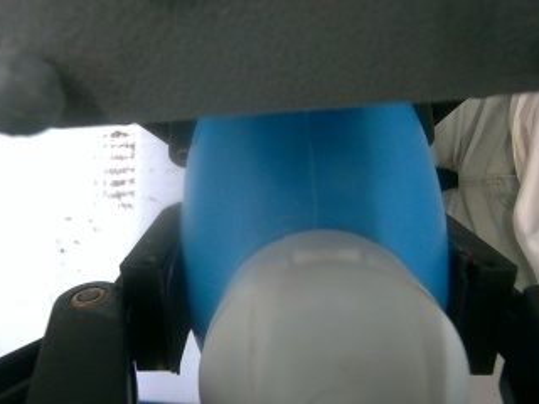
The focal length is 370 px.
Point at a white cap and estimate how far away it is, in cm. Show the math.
Position in the image: (332, 332)
Opposite edges: (214, 317), (445, 317)
Size in the image = 445 - 214 = 231 px
Physical size ≈ 3.4 cm
Distance from the camera = focal length × physical size / size in the image = 370 × 3.4 / 231 = 5.4 cm
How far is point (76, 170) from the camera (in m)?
0.342
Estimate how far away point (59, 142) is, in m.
0.341
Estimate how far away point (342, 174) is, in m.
0.070
